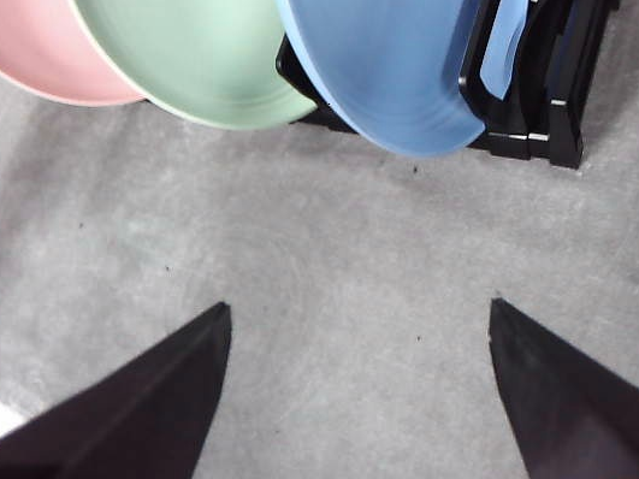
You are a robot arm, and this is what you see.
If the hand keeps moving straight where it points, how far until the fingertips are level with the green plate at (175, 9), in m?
About 0.262 metres.
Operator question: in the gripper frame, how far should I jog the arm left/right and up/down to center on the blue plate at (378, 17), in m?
Right: 0.010 metres, up: 0.053 metres.
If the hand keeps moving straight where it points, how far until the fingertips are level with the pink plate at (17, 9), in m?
About 0.327 metres.
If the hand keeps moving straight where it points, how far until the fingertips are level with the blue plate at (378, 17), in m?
About 0.186 metres.
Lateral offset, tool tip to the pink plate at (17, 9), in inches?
Left: 10.1 inches.
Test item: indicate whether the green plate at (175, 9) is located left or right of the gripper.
Left.
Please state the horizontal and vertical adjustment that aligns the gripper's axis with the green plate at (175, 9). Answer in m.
Left: 0.117 metres, up: 0.053 metres.
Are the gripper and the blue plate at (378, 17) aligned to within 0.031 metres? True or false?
False.
